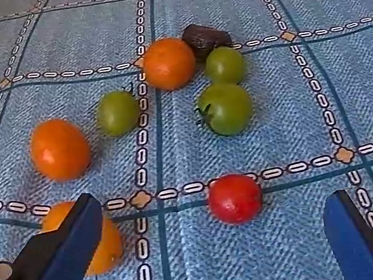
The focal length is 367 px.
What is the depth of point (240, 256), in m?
0.177
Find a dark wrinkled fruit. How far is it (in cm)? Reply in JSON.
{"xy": [206, 37], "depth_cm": 27.5}
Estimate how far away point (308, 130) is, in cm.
23.5
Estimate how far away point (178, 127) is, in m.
0.246
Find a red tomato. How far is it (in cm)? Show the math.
Position in the image: (235, 197)
Edges: (206, 199), (263, 199)
Apparent size = 263 − 206 = 57 px
Real size ≈ 2.9 cm
Depth = focal length × real size ÷ apparent size = 367 × 2.9 ÷ 57 = 18.7 cm
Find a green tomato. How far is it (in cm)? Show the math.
Position in the image: (117, 113)
Edges: (118, 90), (118, 138)
Apparent size = 138 − 90 = 48 px
Real size ≈ 3.2 cm
Depth = focal length × real size ÷ apparent size = 367 × 3.2 ÷ 48 = 24.5 cm
